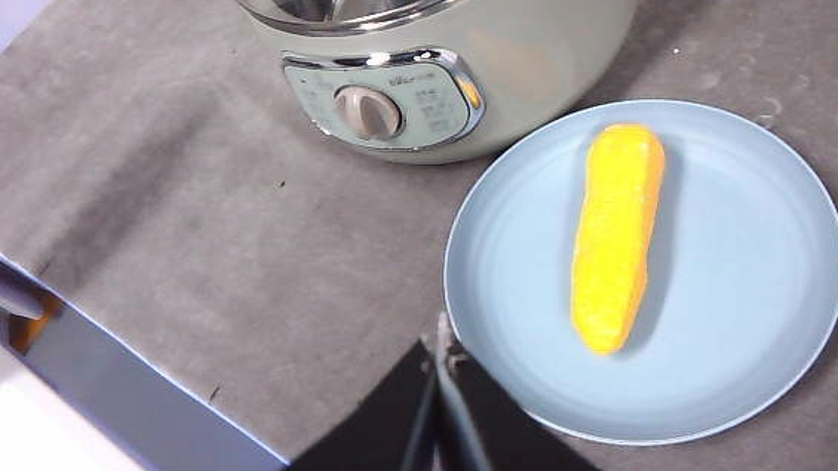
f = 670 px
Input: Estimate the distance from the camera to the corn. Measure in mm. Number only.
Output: 340
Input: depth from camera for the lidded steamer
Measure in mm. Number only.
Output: 364
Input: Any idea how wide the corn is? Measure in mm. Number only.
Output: 39
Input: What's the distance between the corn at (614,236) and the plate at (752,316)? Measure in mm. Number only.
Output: 76
